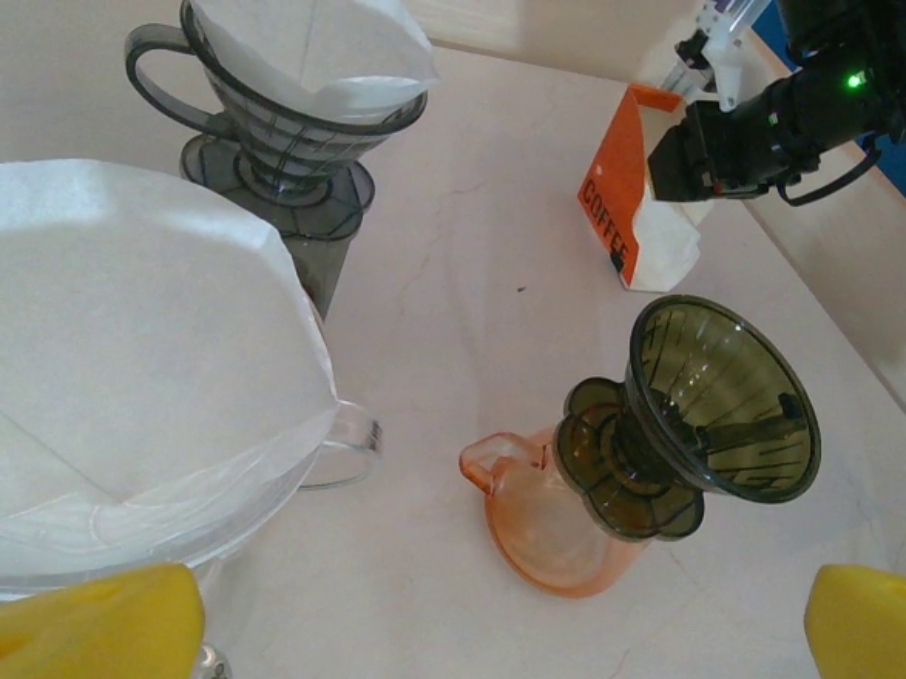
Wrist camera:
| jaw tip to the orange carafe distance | 25.9 cm |
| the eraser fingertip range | not in view |
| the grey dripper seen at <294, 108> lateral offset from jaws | 8.2 cm to the left |
